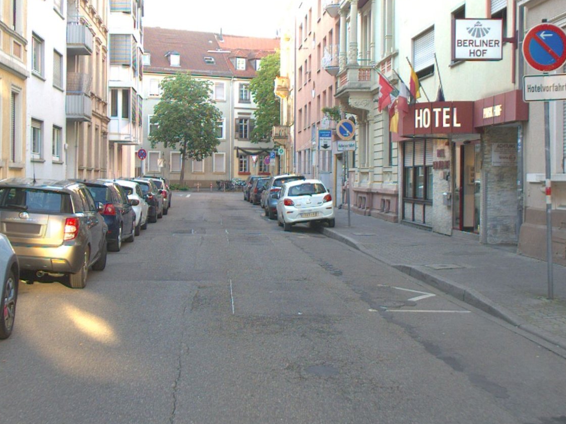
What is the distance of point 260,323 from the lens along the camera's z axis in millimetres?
8853

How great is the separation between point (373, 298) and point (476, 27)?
783 cm

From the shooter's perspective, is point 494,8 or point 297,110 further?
point 297,110

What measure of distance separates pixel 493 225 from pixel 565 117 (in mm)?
4464

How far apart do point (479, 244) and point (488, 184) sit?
1.51 m

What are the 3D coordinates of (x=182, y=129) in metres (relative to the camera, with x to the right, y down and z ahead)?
(-9.89, -7.72, 79.21)

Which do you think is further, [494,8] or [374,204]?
[374,204]

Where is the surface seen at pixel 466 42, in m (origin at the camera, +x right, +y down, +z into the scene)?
(3.74, -3.30, 16.69)

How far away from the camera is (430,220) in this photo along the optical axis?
77.9 ft

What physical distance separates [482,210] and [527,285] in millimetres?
7696

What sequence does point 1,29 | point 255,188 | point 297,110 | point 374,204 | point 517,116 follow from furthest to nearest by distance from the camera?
point 297,110 > point 255,188 > point 374,204 > point 1,29 > point 517,116

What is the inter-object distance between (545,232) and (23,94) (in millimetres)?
16253

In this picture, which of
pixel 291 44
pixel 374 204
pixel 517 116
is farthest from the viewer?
pixel 291 44

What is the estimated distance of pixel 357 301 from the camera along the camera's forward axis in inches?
427

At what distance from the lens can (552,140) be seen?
49.3ft

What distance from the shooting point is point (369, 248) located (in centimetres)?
1876

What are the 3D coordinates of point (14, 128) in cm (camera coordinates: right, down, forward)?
(-810, -240, 2414)

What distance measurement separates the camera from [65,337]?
26.0ft

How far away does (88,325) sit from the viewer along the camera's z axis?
8.55 m

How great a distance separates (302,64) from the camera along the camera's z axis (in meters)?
53.9

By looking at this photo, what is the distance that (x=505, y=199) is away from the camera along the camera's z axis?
61.7 feet

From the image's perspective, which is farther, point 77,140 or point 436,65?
point 77,140

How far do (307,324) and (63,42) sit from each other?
24801 mm
